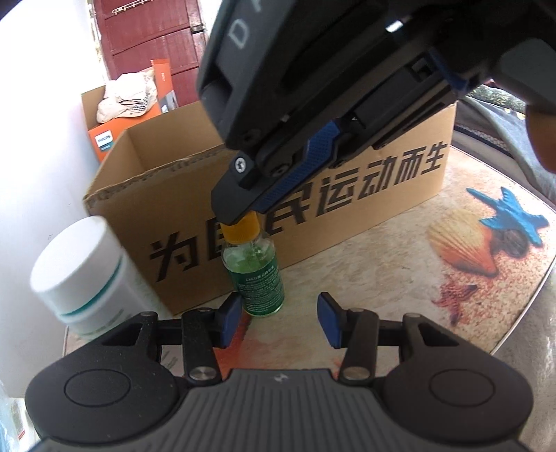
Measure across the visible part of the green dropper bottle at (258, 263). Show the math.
Physical size: about 2.7 cm
Edges: (230, 275), (276, 256)
Size in pixels = sqrt((276 - 230)^2 + (275 - 256)^2) = 50 px
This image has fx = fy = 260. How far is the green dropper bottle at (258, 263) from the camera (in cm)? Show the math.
Distance = focal length * physical size / size in pixels = 260 * 2.7 / 50 = 14.0 cm
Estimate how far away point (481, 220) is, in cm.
21.4
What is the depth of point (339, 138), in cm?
10.0
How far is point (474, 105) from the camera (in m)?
0.33
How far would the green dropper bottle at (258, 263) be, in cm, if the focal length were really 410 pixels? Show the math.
Distance = focal length * physical size / size in pixels = 410 * 2.7 / 50 = 22.1 cm
